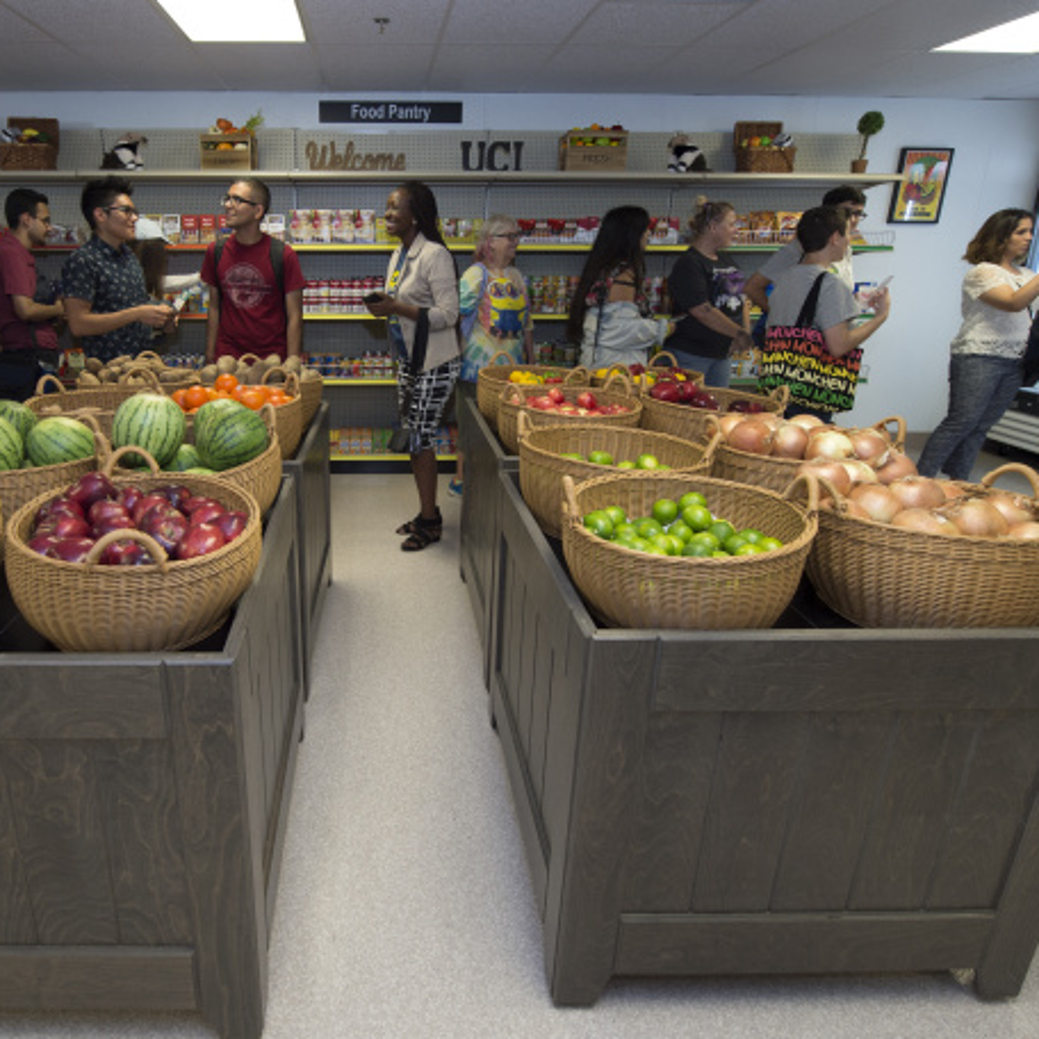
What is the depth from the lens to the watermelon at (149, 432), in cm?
199.1
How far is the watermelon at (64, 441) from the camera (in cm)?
184.1
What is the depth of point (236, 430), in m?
1.98
